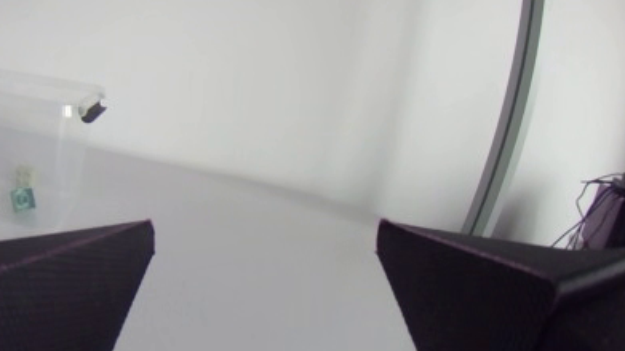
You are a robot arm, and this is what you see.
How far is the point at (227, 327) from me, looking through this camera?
Somewhere near 0.348 metres.

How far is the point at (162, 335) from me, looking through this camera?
Somewhere near 0.306 metres.

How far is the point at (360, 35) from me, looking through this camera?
Somewhere near 0.775 metres.

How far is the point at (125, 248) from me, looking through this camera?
Somewhere near 0.089 metres.

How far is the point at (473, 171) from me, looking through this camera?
Somewhere near 0.960 metres.

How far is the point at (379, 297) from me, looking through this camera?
Somewhere near 0.484 metres.

